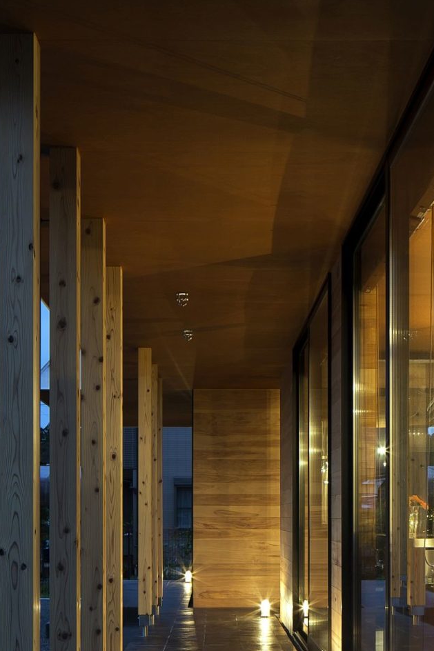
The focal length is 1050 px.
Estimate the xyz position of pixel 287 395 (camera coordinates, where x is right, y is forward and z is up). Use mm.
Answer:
(727, 11001, -732)

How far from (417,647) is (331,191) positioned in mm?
2216

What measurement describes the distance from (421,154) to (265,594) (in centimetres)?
912

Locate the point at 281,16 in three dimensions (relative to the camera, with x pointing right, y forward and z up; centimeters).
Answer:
(19, 336, 95)

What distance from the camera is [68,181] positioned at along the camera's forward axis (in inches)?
176

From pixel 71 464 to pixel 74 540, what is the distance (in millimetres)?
318

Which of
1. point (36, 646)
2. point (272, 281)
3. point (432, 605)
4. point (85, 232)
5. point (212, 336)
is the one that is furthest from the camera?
point (212, 336)

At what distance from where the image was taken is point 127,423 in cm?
2084

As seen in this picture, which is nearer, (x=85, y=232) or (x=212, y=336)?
(x=85, y=232)

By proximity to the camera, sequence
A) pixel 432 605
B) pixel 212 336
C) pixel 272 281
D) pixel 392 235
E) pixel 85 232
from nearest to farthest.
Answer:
1. pixel 432 605
2. pixel 392 235
3. pixel 85 232
4. pixel 272 281
5. pixel 212 336

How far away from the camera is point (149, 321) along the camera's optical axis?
8.55 meters

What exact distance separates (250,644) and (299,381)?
2.44 meters

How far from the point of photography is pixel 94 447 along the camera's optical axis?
529 centimetres

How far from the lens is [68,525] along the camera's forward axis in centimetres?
431

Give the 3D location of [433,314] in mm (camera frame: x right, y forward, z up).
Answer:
(779, 3893, 37)

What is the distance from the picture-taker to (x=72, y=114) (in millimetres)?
4157

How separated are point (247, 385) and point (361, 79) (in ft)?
28.9

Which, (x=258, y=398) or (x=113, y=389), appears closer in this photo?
(x=113, y=389)

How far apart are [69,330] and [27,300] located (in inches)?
41.4

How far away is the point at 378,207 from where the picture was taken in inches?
203

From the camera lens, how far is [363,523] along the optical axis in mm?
5676

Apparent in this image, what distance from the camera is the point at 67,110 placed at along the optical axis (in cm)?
412
